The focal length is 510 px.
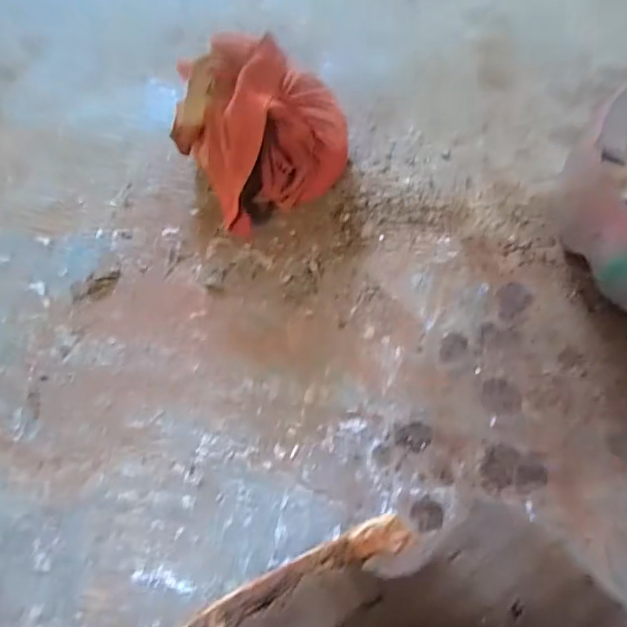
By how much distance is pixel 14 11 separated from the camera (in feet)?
2.373

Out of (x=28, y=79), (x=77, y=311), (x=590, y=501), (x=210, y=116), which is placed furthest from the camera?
(x=28, y=79)

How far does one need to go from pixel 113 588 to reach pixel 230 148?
16.10 inches

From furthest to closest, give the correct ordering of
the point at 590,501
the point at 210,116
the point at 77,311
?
the point at 77,311 → the point at 210,116 → the point at 590,501

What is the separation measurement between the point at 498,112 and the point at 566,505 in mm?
453

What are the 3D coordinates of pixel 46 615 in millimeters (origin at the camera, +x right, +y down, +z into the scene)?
(-229, 259, 438)

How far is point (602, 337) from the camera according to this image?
1.654 feet

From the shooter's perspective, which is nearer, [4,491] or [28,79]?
[4,491]

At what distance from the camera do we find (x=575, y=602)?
271mm

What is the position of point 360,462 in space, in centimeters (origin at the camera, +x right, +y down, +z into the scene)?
(4.4, 13.9, 47.5)

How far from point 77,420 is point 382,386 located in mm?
301

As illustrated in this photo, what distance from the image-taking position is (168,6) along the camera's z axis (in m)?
0.716

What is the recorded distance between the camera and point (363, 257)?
0.552 metres

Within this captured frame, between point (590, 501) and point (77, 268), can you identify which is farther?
point (77, 268)

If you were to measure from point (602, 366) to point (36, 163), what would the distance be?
67.3 cm

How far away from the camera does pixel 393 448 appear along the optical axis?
1.568 ft

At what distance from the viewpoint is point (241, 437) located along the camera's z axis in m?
0.493

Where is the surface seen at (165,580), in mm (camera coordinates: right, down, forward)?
(-130, 233, 447)

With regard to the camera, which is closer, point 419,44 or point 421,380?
point 421,380

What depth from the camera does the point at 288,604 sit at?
344 mm

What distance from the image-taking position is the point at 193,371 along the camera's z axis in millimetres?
515

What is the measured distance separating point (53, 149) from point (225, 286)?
292 millimetres

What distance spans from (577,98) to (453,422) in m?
0.443
